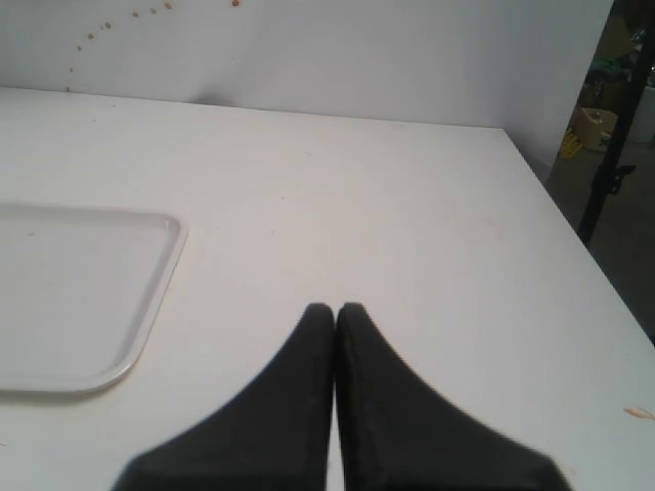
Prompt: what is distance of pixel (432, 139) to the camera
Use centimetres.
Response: Its depth is about 67.4 cm.

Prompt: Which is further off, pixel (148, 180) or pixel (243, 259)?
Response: Pixel (148, 180), by depth.

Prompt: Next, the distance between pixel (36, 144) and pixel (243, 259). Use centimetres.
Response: Just about 30.9 cm.

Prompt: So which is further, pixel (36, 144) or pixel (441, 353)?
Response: I think pixel (36, 144).

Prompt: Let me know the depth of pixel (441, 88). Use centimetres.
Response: 68.9 cm.

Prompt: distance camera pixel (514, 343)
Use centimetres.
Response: Around 37.5 cm.

